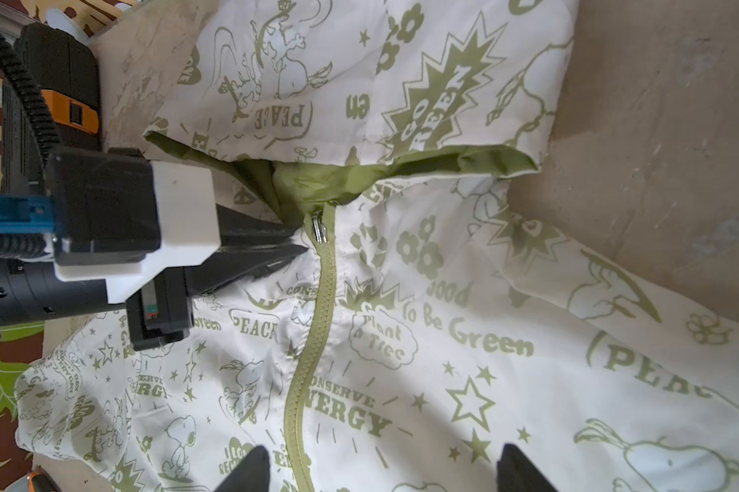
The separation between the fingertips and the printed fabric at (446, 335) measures 8.0 cm.
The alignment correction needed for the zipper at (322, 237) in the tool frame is 3.9 cm to the left and 1.3 cm up.
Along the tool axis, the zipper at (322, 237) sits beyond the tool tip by 14.0 cm.
